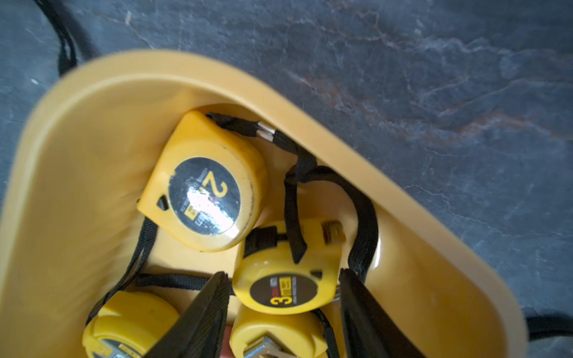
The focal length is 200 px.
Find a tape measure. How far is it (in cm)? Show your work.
Position in the image: (206, 189)
Opposite edges: (177, 239), (238, 136)
Size in pixels = √((238 − 177)² + (239 − 136)²) = 120 px
True size ≈ 5.5 cm
Depth = focal length × true size ÷ size in pixels = 200 × 5.5 ÷ 120 = 9.2 cm
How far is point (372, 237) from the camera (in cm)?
11.0
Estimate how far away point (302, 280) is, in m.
0.10
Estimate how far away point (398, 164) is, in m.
0.11
